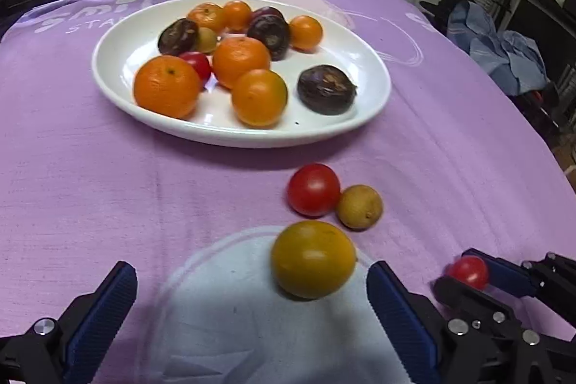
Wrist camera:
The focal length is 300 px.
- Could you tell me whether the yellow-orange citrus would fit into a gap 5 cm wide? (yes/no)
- Yes
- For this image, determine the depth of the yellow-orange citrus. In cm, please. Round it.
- About 12 cm
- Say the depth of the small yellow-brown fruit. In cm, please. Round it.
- About 16 cm
